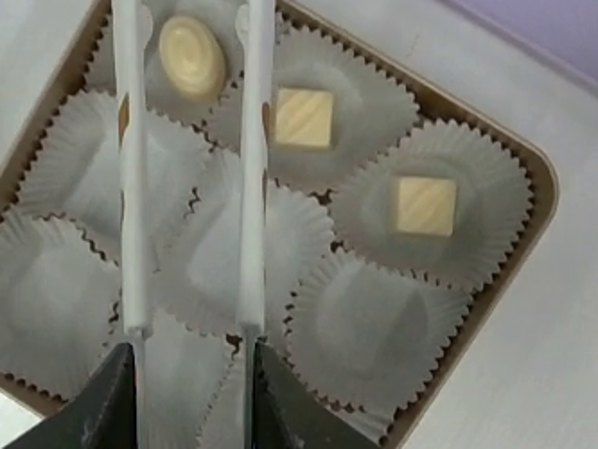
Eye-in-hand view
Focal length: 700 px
Tell me how wide the pale cream oval chocolate is. (Unit: cm) Roughly 2.5 centimetres
Tell me how long the pale cream oval chocolate is, end to end. (Unit: cm) Roughly 3.7 centimetres
How much distance separates the camera from the pale cream oval chocolate, in cm? Roughly 29.2 centimetres
